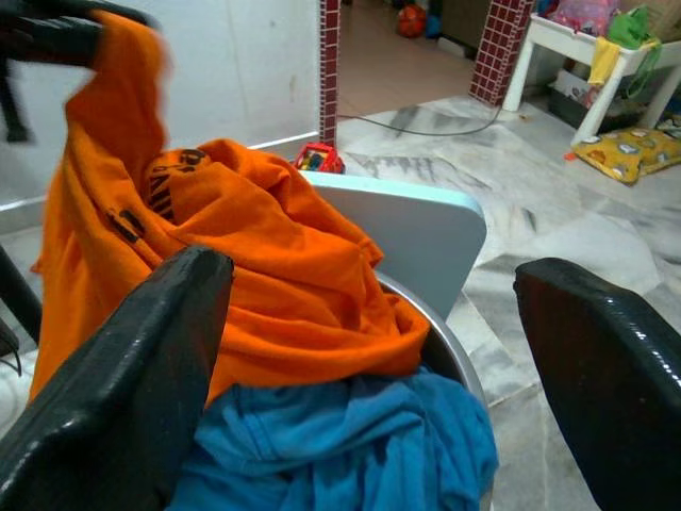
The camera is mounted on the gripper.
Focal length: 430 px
Q: As seen in the photo, which lies farther from the camera: the spot at pixel (434, 243) or the spot at pixel (103, 168)?
A: spot at pixel (434, 243)
Q: Check whether the distance from the camera to the spot at pixel (405, 336) exceeds 61 cm.
A: no
Q: Do you think the spot at pixel (63, 55) or the spot at pixel (660, 445) is closer to the camera?
A: spot at pixel (660, 445)
Q: Measure the straight-line distance from the spot at pixel (434, 243) to the spot at pixel (332, 22). Answer in cm.
A: 113.5
Q: the spot at pixel (302, 311) further than 50 cm from cam
A: no
Q: What distance is the spot at pixel (332, 22) from the camera at? Answer in cm.
A: 131.3
Q: dist the spot at pixel (103, 168) to the spot at pixel (405, 336)? Answer in cm.
A: 21.0
Q: Calculate the distance from the spot at pixel (302, 311) to the spot at pixel (660, 445). Answer in cm.
A: 20.6
